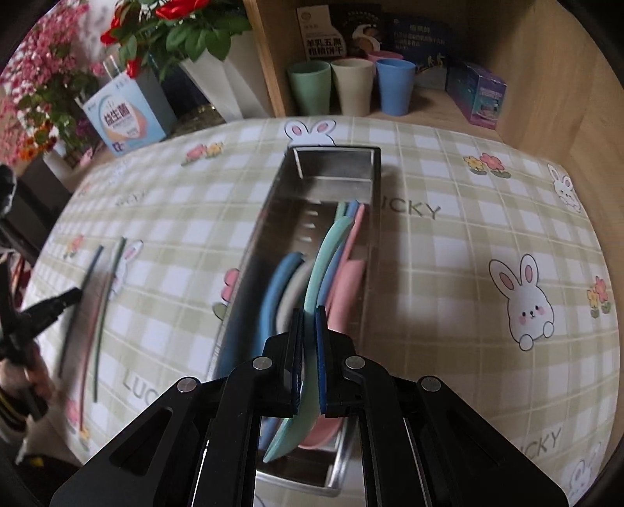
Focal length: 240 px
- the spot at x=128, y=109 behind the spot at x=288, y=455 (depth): 27 centimeters
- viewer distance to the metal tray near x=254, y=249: 18 centimeters
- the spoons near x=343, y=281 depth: 17 centimeters
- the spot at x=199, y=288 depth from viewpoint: 21 centimeters
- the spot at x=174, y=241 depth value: 25 centimeters
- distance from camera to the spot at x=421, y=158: 26 centimeters
